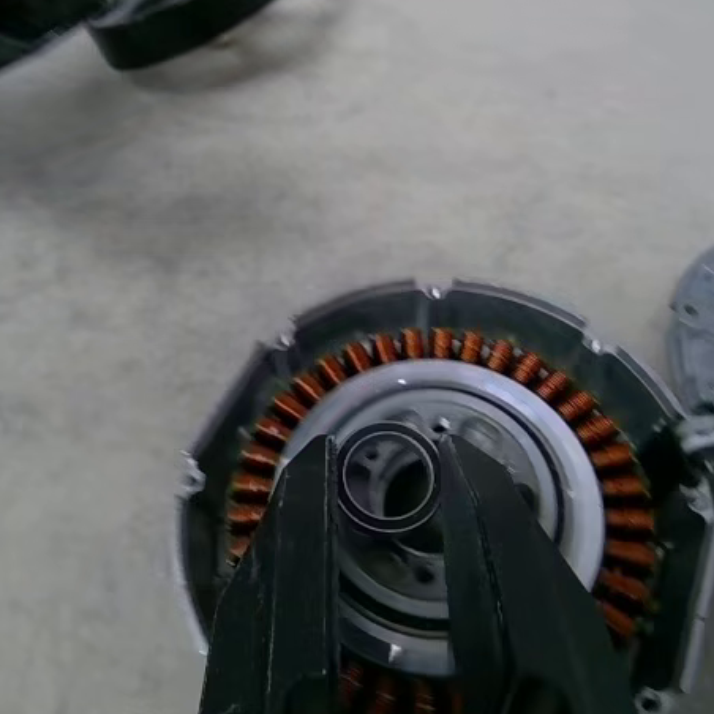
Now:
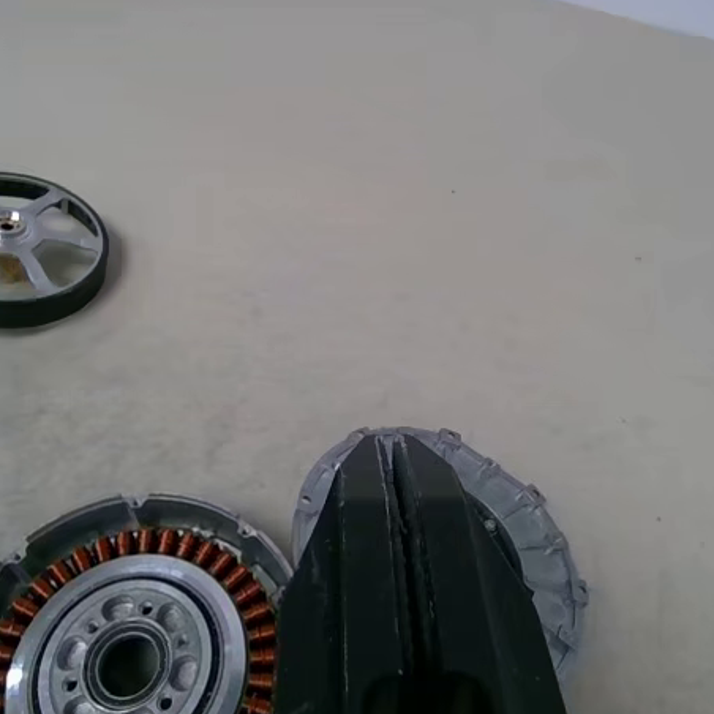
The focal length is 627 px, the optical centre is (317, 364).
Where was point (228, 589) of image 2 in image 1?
[568, 420]
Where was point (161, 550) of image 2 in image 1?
[467, 358]
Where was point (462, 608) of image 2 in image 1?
on the gripper
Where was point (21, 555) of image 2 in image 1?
[286, 341]
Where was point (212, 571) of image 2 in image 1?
[542, 393]
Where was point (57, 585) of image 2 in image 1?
[329, 384]
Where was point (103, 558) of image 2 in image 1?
[387, 359]
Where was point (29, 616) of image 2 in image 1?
[295, 417]
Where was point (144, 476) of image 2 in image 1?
[417, 276]
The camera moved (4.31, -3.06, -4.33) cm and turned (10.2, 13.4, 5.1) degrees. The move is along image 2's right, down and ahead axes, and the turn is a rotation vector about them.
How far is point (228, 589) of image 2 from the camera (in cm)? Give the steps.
Same point in image 1: (568, 420)
Lens distortion: small
Without the rotation = (568, 420) rotated by (-10.2, -13.4, -5.1) degrees = (423, 513)
Shift in x = 423 - 228 = 195 px
Pixels from centre = 423 - 317 = 106 px
Depth = (focal length × move right - pixels from centre × move ahead) / shift = (627 × 4.31 - 106 × (-4.33)) / 195 = (2702.37 - (-458.98)) / 195 = 3161.35 / 195 = 16.2 cm
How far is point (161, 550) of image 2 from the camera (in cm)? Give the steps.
Same point in image 1: (467, 358)
Lens distortion: small
Without the rotation = (467, 358) rotated by (-10.2, -13.4, -5.1) degrees = (322, 463)
Shift in x = 322 - 161 = 161 px
Pixels from centre = 322 - 317 = 5 px
Depth = (focal length × move right - pixels from centre × move ahead) / shift = (627 × 4.31 - 5 × (-4.33)) / 161 = (2702.37 - (-21.65)) / 161 = 2724.02 / 161 = 16.9 cm
